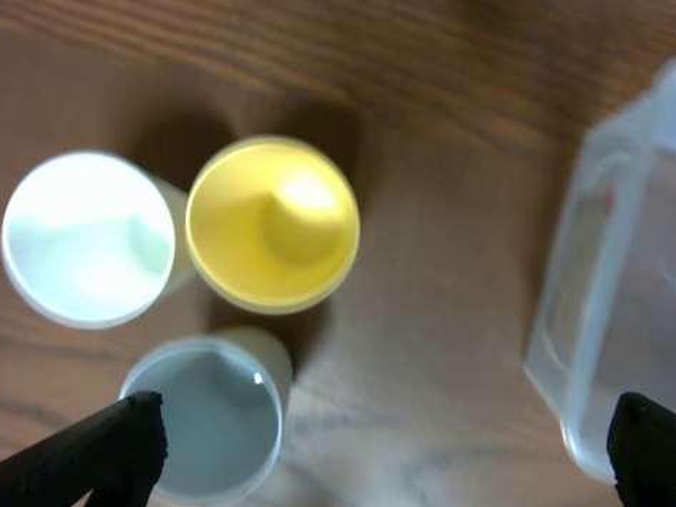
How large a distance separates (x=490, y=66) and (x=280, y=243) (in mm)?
170

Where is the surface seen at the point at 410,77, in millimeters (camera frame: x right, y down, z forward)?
(45, -108, 282)

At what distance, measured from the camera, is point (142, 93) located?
29.7 centimetres

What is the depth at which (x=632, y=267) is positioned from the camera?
0.275 m

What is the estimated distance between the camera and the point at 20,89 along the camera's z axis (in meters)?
0.304

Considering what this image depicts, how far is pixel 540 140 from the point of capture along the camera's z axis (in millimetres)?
277

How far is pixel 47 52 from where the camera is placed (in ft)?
0.988

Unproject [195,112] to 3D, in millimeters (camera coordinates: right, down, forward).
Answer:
(-87, -87, 295)

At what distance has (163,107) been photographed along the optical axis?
0.297m

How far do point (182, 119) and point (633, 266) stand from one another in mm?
296

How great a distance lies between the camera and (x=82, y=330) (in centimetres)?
30.8

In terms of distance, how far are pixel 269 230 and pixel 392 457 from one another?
6.47 inches

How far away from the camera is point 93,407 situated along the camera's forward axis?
310mm

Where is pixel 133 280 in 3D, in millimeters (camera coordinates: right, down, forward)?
(-119, 16, 284)

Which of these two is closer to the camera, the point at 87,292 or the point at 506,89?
the point at 87,292

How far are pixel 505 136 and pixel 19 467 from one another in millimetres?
277

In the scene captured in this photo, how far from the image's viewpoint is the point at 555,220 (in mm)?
279

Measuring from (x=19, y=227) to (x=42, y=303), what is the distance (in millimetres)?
36

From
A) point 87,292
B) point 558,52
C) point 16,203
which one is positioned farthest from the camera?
point 558,52

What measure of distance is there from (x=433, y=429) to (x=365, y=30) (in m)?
0.253

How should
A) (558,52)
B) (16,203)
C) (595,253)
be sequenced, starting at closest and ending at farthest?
(595,253) < (16,203) < (558,52)

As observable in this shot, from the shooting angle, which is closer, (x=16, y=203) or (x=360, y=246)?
(x=16, y=203)
